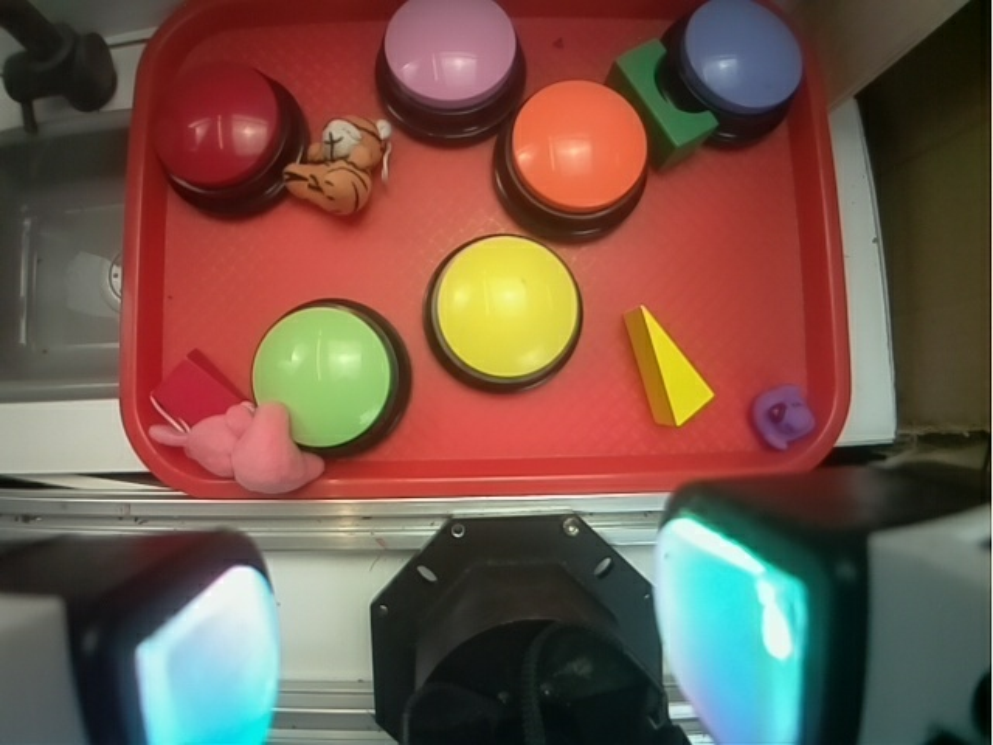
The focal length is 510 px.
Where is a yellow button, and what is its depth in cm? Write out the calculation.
Location: (505, 295)
Opposite edges: (432, 306), (581, 314)
Apparent span = √((581 - 432)² + (314 - 306)²) = 149 px
Physical span ≈ 7.6 cm
Distance from the camera = focal length × physical span / apparent span = 510 × 7.6 / 149 = 26.0 cm
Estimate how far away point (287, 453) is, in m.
0.24
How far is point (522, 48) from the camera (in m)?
0.27
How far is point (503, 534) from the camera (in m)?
0.27
